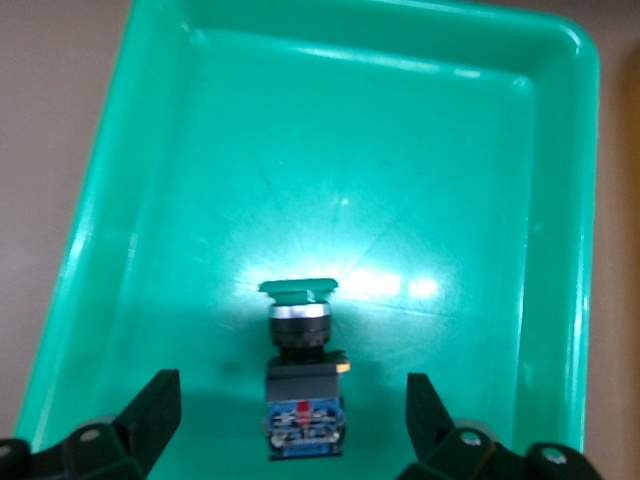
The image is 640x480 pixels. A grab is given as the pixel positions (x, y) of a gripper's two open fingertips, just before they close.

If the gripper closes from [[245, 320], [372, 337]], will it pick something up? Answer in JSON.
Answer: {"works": true}

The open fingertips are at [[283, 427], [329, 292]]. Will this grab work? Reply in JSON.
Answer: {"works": false, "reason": "too_narrow"}

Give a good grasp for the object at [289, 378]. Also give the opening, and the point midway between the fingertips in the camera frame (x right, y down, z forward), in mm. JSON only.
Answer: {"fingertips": [[247, 365], [367, 354]], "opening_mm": 60, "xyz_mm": [-7, 59, 192]}

